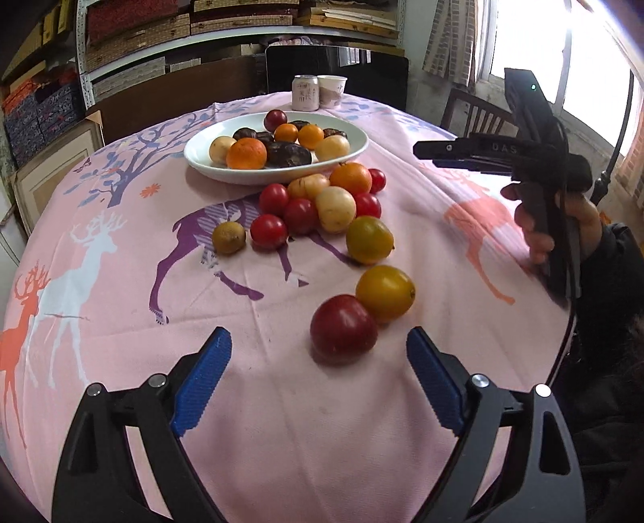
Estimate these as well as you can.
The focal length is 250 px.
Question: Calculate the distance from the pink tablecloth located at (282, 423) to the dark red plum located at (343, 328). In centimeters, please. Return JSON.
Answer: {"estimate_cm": 6.5}

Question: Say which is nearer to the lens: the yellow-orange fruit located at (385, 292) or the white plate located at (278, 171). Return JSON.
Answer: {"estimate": "yellow-orange fruit"}

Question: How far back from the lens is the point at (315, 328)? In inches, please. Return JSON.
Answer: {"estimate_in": 5.3}

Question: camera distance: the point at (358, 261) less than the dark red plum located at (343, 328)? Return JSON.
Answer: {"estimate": false}

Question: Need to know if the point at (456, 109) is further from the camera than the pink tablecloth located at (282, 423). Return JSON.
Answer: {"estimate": true}

